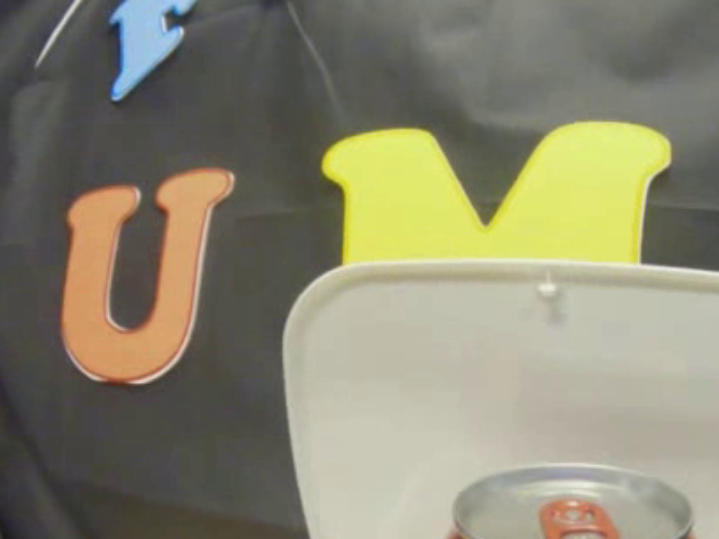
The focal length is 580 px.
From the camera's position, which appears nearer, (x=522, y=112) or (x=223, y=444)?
(x=522, y=112)

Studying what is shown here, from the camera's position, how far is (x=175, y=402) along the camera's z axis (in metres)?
0.67

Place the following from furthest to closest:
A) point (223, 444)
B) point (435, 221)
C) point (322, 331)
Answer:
1. point (223, 444)
2. point (435, 221)
3. point (322, 331)

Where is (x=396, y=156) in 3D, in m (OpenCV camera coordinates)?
(0.031, -0.135, 0.591)

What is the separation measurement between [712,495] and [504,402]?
0.279ft

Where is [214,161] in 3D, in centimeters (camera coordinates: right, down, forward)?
(-19.2, -16.0, 69.5)

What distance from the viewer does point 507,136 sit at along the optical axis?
0.55m

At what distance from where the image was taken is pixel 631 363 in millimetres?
163

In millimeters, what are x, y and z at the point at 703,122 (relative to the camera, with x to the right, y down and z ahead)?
(309, -183, 466)

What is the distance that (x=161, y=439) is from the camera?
673mm

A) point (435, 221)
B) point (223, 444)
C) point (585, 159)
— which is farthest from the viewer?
point (223, 444)

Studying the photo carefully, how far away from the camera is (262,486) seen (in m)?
0.61

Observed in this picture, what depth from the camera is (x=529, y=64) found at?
0.55 m

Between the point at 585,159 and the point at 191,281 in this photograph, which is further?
the point at 191,281

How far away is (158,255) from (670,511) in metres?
0.71

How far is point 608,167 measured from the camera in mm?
497

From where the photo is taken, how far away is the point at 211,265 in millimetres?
670

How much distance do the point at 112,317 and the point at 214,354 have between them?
201 mm

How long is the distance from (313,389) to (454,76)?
0.49 metres

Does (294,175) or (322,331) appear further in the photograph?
(294,175)

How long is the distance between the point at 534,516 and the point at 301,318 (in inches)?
4.78

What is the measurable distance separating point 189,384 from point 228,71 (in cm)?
45.1

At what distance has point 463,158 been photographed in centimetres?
56.2
